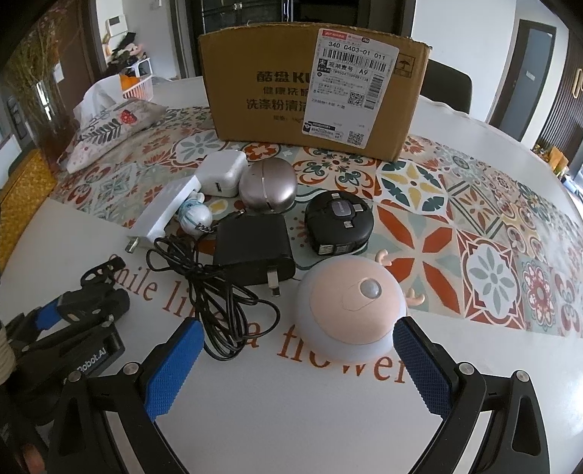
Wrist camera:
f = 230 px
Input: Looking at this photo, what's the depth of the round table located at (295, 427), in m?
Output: Roughly 0.106 m.
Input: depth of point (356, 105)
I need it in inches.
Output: I'd say 8.0 in.
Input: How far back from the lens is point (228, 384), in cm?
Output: 12.2 cm from the camera.
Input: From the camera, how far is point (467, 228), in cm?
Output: Maybe 19.4 cm.
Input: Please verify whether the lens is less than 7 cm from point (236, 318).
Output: no
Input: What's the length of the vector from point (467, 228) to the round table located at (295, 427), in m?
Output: I get 0.239 m.
